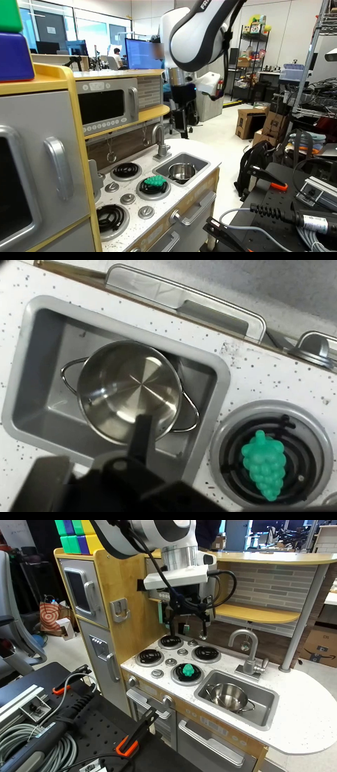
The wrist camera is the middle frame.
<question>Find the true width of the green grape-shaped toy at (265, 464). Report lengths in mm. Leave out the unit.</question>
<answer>47</answer>
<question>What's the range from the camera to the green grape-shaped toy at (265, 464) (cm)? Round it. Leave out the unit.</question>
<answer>40</answer>
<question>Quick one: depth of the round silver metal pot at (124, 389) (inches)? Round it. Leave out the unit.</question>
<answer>19</answer>
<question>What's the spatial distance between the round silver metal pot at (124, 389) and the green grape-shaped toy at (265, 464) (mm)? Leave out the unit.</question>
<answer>207</answer>
